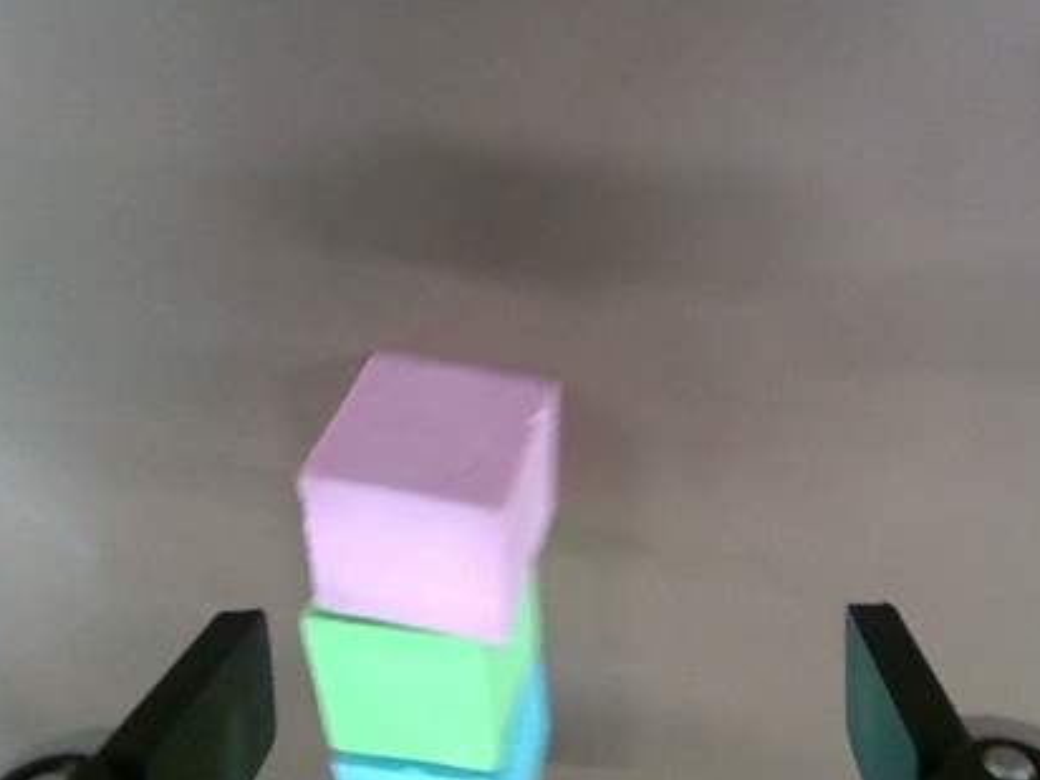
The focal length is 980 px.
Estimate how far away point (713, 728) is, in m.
0.391
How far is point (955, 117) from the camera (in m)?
0.245
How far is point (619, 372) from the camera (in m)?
0.307
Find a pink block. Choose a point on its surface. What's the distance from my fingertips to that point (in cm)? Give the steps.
Where the fingertips would meet: at (563, 619), depth ≈ 16.4 cm
Pink block: at (427, 480), depth ≈ 26.9 cm
Ahead = object depth − fingertip depth = 26.9 − 16.4 = 10.5 cm
Right of the fingertips ≈ -4.4 cm
Down from the fingertips ≈ 0.0 cm
Total distance = √(ahead² + right² + down²) = √(10.5² + (-4.4)² + 0.0²) = 11.4 cm
